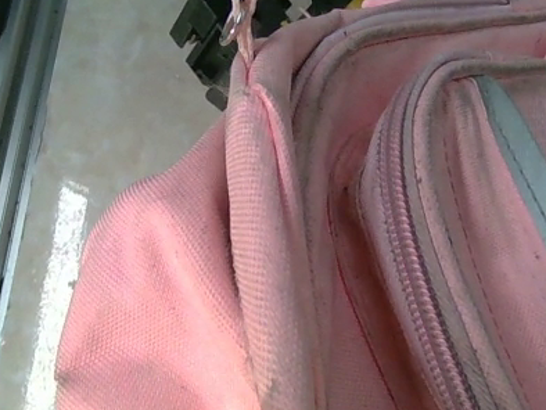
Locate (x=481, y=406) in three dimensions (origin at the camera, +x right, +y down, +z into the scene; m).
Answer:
(0.047, 0.046, 0.118)

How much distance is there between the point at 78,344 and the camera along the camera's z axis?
113mm

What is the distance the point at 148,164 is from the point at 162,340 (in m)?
0.28

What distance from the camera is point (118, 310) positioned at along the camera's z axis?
0.368 feet

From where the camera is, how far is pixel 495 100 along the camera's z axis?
0.16 m

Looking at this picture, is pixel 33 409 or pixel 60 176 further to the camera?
pixel 60 176

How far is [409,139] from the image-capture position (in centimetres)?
13.9

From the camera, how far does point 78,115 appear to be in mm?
388

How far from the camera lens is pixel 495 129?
151 mm

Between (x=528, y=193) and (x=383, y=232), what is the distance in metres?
0.05

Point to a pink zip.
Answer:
[415,280]

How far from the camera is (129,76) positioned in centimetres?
40.1

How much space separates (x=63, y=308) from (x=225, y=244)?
26.5cm

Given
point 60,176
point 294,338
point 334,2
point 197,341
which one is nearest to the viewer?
point 294,338

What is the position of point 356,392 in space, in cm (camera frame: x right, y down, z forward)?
(1.9, 4.1, 11.7)

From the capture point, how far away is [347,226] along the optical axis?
0.14 metres

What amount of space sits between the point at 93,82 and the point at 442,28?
0.955 feet

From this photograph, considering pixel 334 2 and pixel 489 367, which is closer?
pixel 489 367
